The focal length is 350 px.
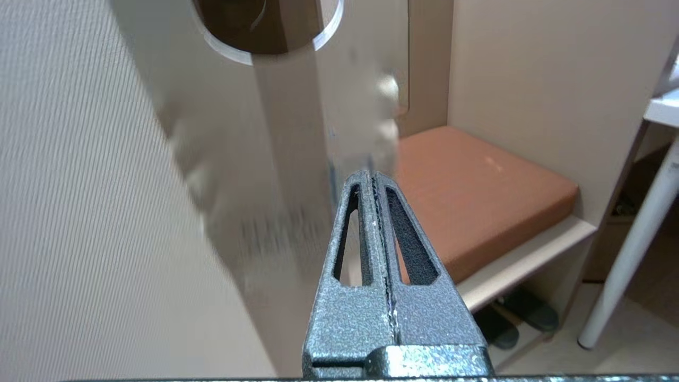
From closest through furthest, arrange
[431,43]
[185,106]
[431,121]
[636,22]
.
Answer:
[185,106] < [636,22] < [431,43] < [431,121]

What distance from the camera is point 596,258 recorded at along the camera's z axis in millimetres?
1092

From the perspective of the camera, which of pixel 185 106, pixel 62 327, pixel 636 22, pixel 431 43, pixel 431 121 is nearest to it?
pixel 185 106

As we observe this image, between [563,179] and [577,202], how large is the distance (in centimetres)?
6.7

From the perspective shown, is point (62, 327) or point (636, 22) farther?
point (636, 22)

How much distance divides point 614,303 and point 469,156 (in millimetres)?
513

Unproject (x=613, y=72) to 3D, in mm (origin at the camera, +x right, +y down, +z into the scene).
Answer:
(516, -240, 633)

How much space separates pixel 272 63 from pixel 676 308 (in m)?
1.470

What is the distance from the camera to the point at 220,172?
13.0 centimetres

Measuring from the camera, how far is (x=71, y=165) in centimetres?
14.8

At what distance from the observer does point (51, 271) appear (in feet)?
0.537

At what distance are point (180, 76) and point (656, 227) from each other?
0.946 meters

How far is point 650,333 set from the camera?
0.998m

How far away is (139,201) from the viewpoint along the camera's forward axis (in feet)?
0.556

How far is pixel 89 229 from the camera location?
16.4 centimetres

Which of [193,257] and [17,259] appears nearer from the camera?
[17,259]

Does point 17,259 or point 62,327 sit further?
point 62,327

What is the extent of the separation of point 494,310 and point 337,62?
1.064 metres

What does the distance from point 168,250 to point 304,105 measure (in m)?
0.121

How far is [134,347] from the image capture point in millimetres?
208

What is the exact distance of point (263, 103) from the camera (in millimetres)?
121

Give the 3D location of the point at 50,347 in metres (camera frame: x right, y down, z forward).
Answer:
(-0.152, 0.077, 0.181)

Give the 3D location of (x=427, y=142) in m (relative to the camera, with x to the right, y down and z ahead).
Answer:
(0.259, -0.167, 0.998)
